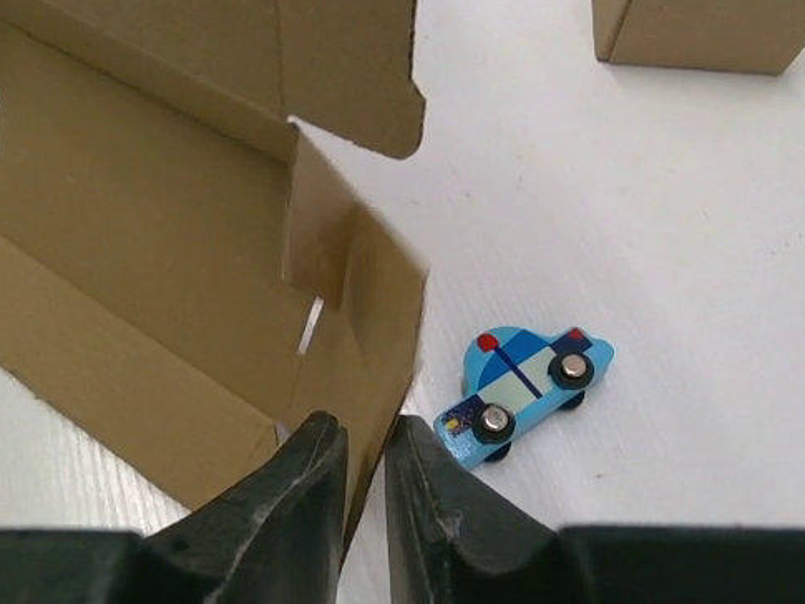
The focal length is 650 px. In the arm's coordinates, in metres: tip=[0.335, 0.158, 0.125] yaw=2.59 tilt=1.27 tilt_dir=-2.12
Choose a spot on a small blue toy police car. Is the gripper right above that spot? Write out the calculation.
Small blue toy police car: pixel (531, 382)
Going straight down, the gripper lands at: (372, 509)
Error right in the picture: about 0.062 m
Error up in the picture: about 0.045 m
Picture right, in the arm's axes = (cos(yaw), sin(yaw)) = (cos(2.59), sin(2.59)) = (-0.852, 0.524)
Picture up, in the arm's axes = (-sin(yaw), cos(yaw)) = (-0.524, -0.852)
Move = error right * picture right + error up * picture up = 0.062 * (-0.852, 0.524) + 0.045 * (-0.524, -0.852) = (-0.076, -0.006) m
Goal = tip + move = (0.335, 0.158) + (-0.076, -0.006) = (0.259, 0.152) m
Distance to move = sqrt((-0.076)^2 + (-0.006)^2) = 0.076 m
Lined up (within 0.02 m)? 0.076 >= 0.02, so no
